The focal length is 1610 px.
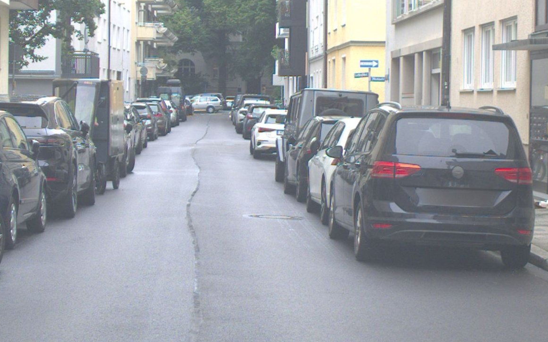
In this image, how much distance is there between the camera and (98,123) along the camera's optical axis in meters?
28.0

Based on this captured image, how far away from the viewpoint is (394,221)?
625 inches

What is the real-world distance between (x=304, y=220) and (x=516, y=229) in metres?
6.84

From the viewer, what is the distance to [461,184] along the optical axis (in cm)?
1597

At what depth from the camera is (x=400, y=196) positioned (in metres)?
16.0

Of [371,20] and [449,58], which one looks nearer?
[449,58]

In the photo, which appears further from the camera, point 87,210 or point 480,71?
point 480,71

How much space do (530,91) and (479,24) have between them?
5.88 m

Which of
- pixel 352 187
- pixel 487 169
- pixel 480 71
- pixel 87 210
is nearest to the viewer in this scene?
pixel 487 169

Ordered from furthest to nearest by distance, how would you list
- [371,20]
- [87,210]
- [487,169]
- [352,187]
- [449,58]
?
[371,20] → [449,58] → [87,210] → [352,187] → [487,169]

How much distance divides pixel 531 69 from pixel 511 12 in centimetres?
174

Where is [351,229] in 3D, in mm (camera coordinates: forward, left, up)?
(19297, -923, -698)

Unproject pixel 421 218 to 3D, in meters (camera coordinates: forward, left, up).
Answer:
(15.91, -1.45, -0.47)

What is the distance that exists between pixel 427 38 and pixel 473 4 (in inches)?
322

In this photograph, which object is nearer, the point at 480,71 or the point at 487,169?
the point at 487,169

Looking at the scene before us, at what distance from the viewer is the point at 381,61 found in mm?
62613

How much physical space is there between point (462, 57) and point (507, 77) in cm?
477

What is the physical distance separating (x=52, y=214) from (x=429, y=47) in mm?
24881

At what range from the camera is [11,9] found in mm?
46748

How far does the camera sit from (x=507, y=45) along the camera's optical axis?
32.2 meters

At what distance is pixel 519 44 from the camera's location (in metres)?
30.9

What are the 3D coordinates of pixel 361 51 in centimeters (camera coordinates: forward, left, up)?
(6650, -360, 488)

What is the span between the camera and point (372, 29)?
64.7 metres
